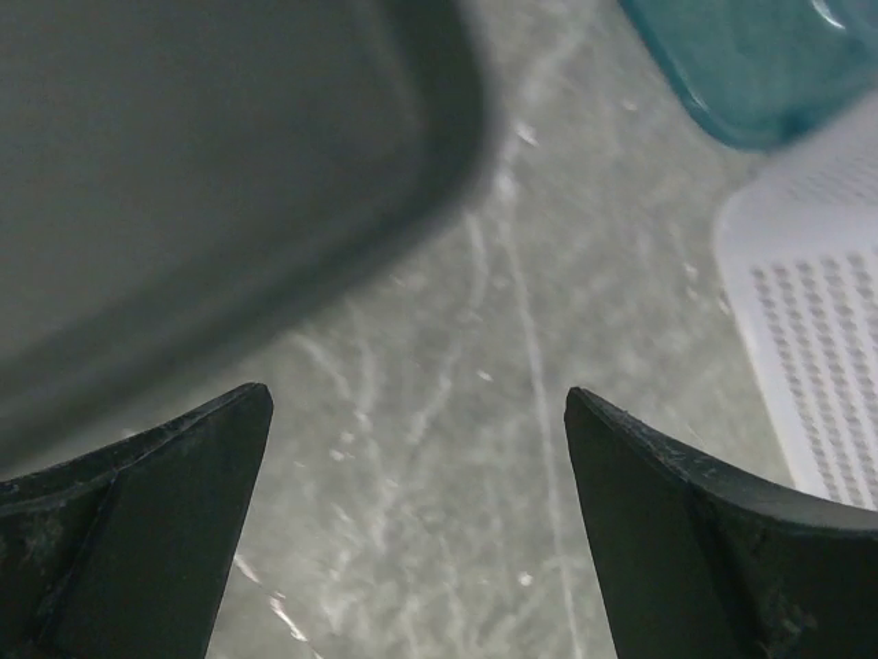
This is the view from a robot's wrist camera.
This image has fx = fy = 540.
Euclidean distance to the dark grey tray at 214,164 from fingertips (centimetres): 18
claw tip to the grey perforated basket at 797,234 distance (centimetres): 30
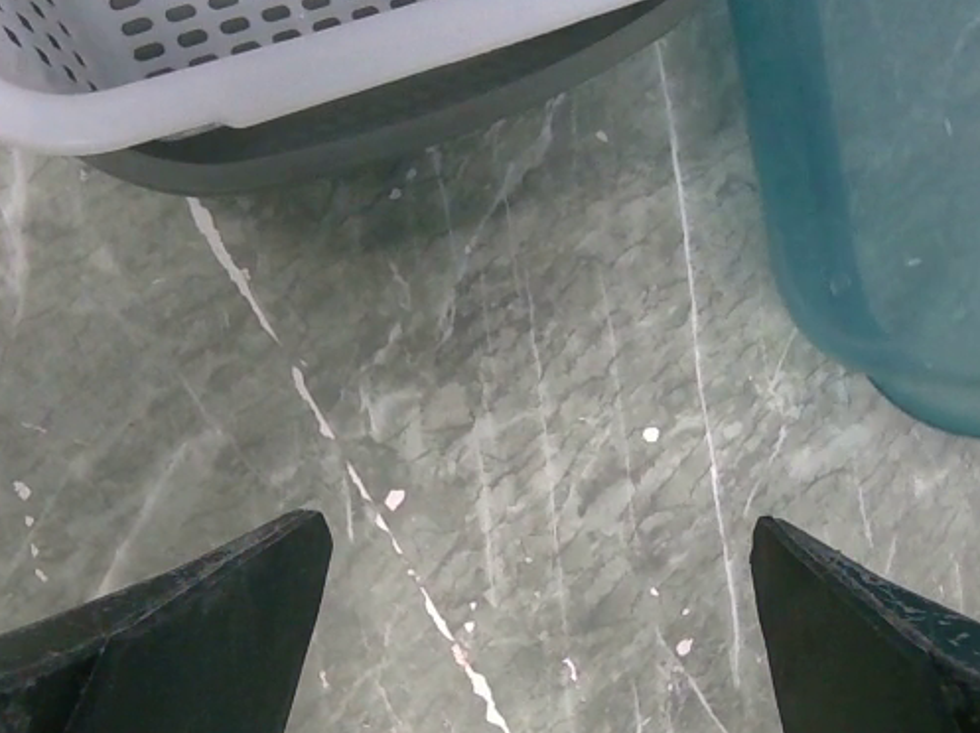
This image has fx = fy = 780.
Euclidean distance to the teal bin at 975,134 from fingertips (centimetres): 36
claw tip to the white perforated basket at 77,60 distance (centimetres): 25
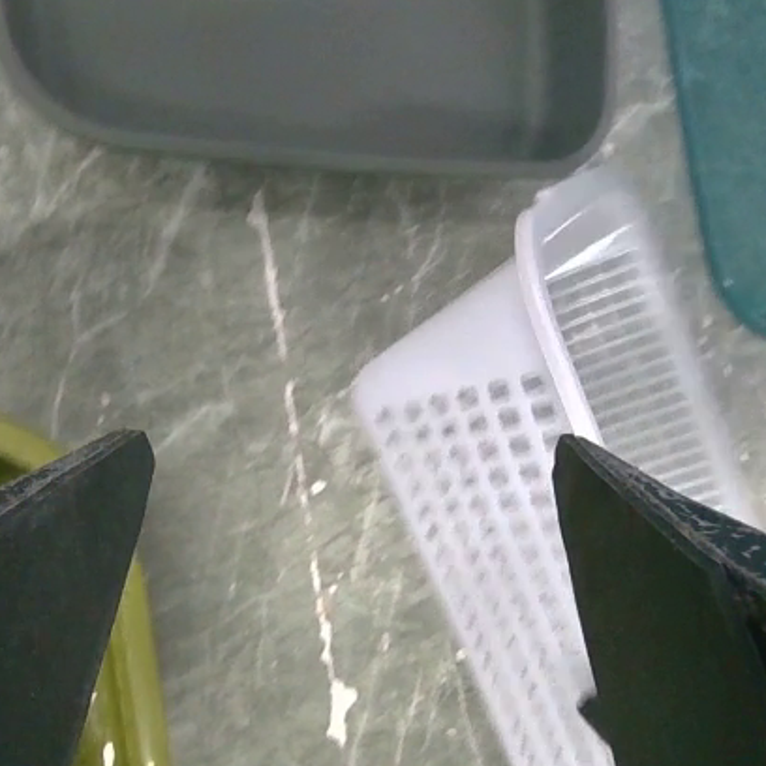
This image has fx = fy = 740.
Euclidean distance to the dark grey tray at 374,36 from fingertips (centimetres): 39
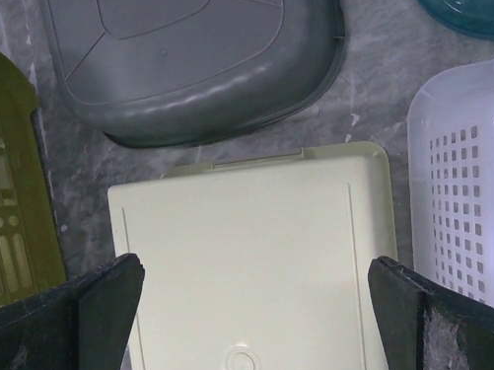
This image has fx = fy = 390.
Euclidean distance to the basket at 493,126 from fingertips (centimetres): 13
